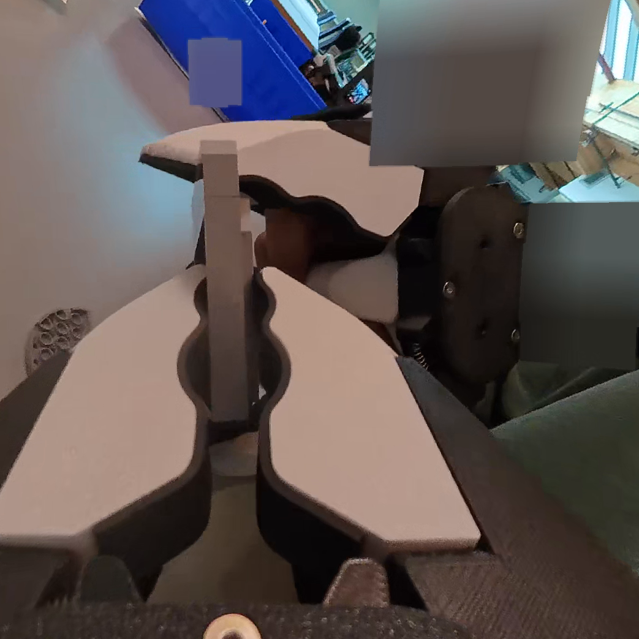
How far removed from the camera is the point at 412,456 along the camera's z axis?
79mm

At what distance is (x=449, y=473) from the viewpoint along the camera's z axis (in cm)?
7.7

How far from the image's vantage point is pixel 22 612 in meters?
0.051

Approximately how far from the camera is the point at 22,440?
6.9 cm

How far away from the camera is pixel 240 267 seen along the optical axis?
0.350 ft

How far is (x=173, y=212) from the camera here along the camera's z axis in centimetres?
37.0

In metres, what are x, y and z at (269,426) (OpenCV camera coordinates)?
(-0.009, 0.017, 0.079)

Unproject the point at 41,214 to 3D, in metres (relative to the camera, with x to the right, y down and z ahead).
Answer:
(-0.150, -0.057, 0.243)

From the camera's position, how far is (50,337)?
203 millimetres

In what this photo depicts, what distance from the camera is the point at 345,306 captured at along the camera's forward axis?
198mm

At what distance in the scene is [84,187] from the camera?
11.34 inches

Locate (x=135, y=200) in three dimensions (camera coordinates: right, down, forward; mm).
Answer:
(-132, -85, 329)
